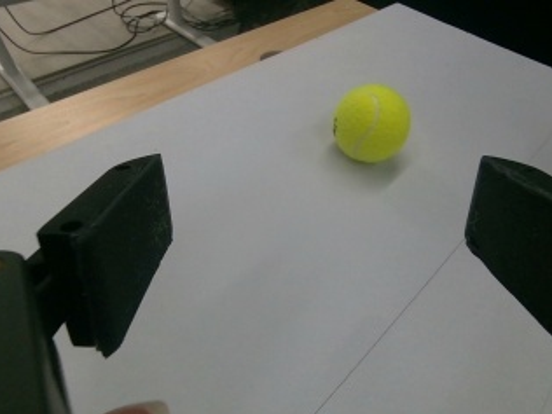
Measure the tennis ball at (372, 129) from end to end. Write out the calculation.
Physical size: about 6.4 cm
Edges: (372, 84), (372, 163)
Size in the image = 163 - 84 = 79 px
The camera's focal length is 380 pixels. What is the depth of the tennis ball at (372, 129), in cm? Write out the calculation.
Depth = focal length * physical size / size in the image = 380 * 6.4 / 79 = 30.8 cm
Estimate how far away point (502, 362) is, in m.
0.235
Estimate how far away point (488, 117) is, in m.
0.414
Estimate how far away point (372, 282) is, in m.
0.264
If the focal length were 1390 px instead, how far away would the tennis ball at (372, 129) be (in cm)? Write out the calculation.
Depth = focal length * physical size / size in the image = 1390 * 6.4 / 79 = 112.6 cm
